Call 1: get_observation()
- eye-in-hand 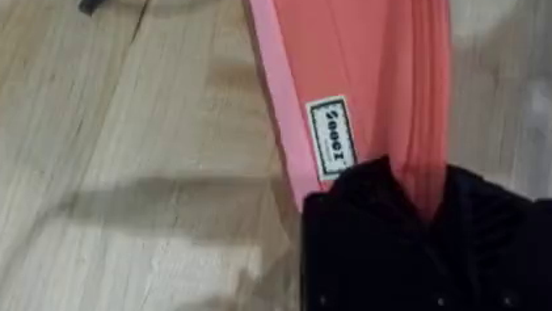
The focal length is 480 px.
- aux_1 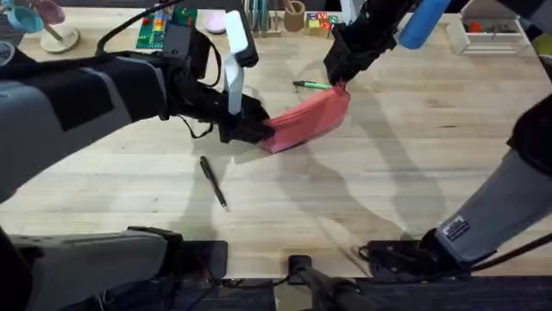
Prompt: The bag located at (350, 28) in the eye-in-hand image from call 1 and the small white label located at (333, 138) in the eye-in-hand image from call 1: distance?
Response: 4.8 cm

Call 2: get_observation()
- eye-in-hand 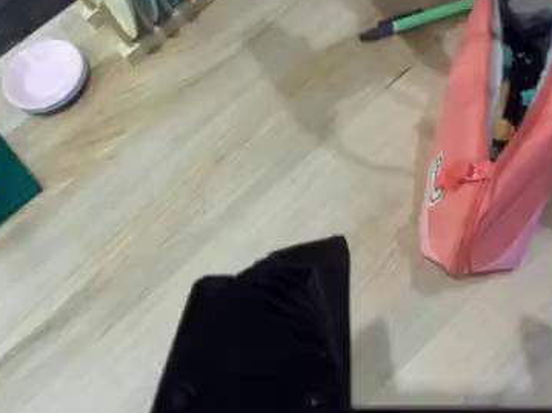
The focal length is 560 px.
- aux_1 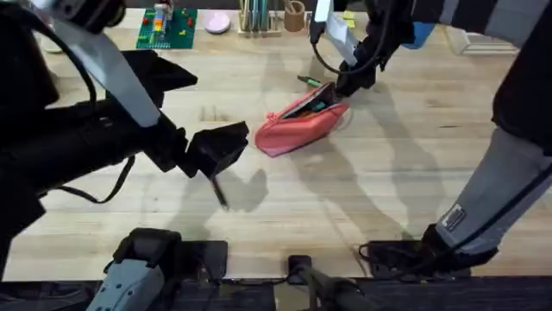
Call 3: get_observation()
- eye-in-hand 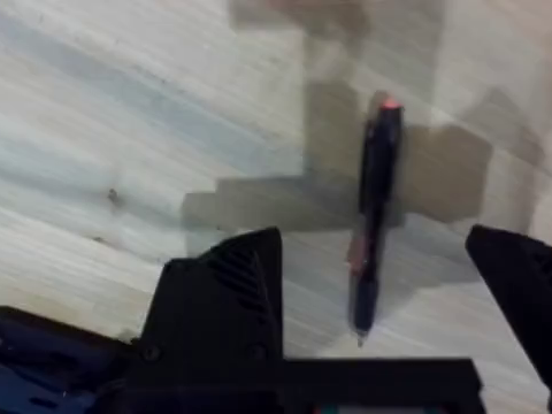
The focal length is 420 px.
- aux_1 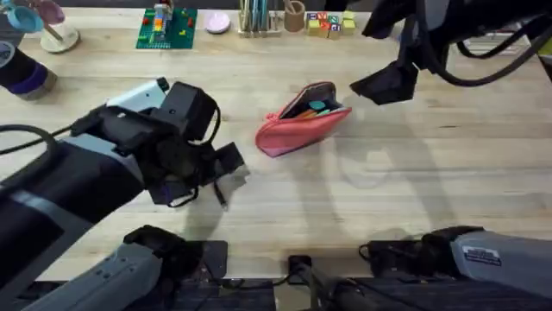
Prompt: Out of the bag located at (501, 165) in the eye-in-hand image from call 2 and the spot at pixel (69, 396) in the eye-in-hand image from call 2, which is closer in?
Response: the bag located at (501, 165) in the eye-in-hand image from call 2

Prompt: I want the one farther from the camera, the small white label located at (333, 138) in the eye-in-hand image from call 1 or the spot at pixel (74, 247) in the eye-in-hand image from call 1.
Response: the spot at pixel (74, 247) in the eye-in-hand image from call 1

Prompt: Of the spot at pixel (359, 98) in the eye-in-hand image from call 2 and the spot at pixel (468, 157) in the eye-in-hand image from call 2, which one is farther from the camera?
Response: the spot at pixel (359, 98) in the eye-in-hand image from call 2

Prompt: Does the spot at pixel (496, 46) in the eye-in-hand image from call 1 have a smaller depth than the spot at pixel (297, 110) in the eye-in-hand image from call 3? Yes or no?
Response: no

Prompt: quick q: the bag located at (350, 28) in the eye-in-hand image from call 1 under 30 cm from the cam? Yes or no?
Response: yes

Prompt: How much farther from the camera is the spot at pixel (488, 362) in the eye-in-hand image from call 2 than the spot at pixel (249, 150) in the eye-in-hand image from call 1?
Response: 12.9 cm

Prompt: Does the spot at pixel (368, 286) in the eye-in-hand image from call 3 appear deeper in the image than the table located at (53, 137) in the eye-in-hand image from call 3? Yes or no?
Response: yes

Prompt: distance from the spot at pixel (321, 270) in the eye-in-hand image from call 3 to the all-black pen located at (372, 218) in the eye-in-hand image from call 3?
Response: 4.1 cm

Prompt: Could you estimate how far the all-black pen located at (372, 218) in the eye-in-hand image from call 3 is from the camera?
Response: 21.2 cm

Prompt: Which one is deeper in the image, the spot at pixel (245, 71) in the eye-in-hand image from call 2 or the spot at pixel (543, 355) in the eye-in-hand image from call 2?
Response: the spot at pixel (245, 71) in the eye-in-hand image from call 2

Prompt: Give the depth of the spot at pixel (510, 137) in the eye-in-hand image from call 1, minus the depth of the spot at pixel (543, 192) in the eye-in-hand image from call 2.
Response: -11.2 cm

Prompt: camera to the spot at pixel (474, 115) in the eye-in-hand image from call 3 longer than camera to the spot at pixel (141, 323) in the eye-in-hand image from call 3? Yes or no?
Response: no

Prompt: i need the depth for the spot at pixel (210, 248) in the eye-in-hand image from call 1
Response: 25.0 cm

